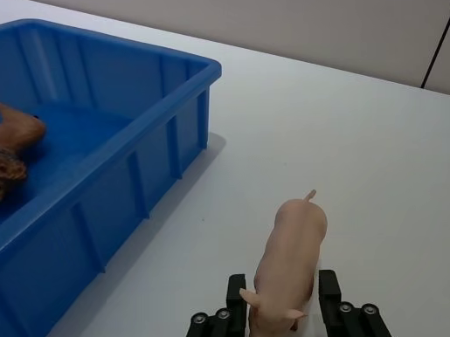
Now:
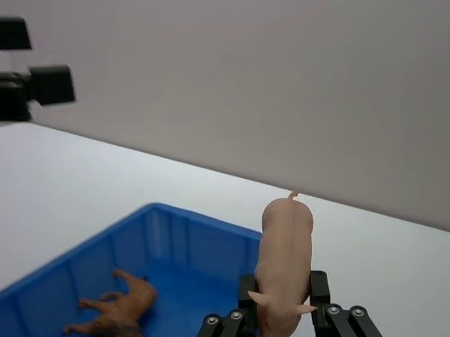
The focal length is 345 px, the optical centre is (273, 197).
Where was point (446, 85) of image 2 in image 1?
out of view
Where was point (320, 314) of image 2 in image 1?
on the gripper
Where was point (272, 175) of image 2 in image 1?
[204, 27]
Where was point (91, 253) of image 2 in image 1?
out of view
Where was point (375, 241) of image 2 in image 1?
[320, 90]
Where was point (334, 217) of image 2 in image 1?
[275, 68]
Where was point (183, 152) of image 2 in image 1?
[91, 0]
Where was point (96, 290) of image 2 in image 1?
out of view
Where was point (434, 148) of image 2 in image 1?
out of view
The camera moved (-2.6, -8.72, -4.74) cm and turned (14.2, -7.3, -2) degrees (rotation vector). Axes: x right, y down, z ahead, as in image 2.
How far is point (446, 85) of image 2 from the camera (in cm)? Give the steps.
Same point in image 1: out of view, so can't triangulate
Depth by eye ≈ 46.9 cm
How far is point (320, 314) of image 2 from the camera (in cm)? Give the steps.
Same point in image 1: it moves with the camera, so can't triangulate
Depth by eye ≈ 14.7 cm
